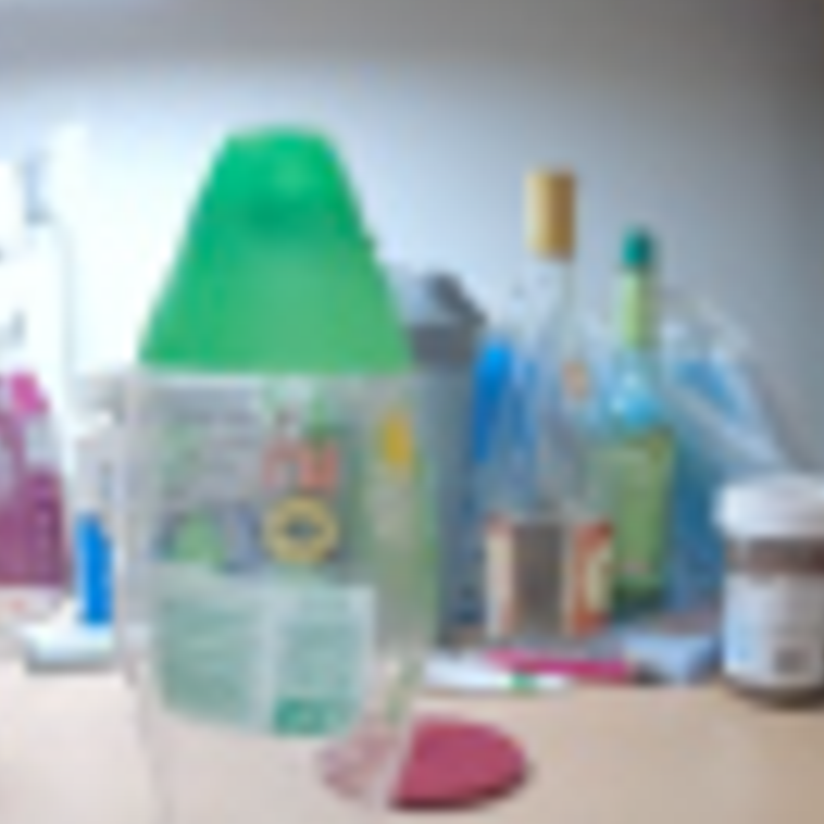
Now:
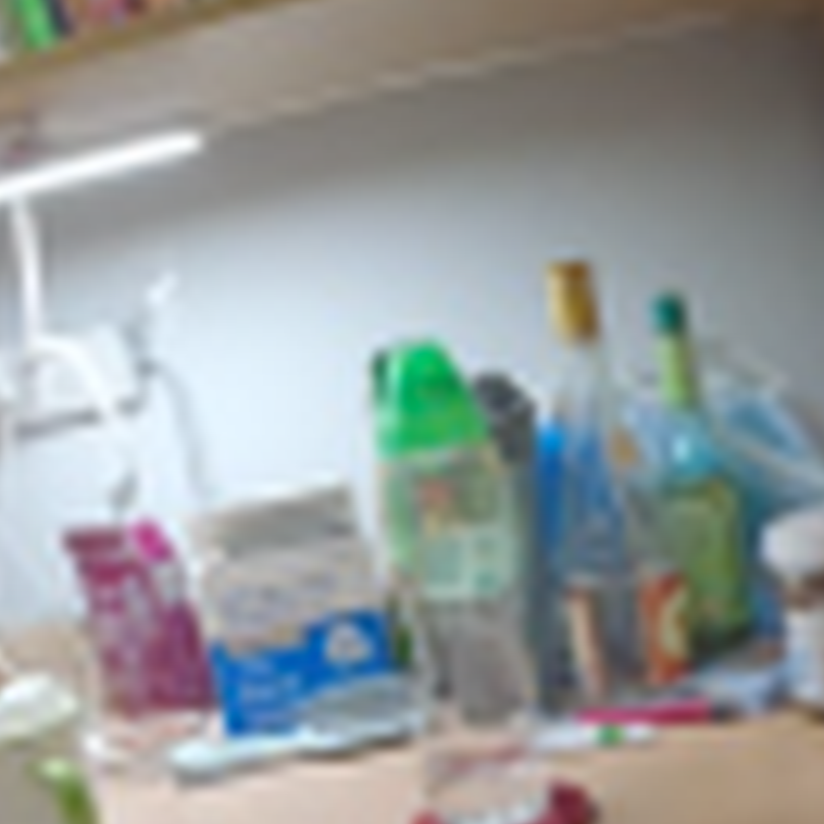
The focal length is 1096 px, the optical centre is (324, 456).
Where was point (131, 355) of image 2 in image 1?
[23, 198]
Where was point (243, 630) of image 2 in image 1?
[119, 507]
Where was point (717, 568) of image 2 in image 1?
[644, 525]
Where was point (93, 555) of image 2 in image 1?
out of view
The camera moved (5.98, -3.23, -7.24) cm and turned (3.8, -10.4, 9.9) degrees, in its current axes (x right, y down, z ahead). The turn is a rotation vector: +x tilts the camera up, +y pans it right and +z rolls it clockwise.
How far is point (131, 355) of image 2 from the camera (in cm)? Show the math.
Same point in image 1: (23, 198)
Lens distortion: too large to triangulate
Depth by eye ≈ 101.7 cm
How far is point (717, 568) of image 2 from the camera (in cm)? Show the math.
Same point in image 1: (644, 525)
Lens distortion: too large to triangulate
Depth by eye ≈ 66.9 cm
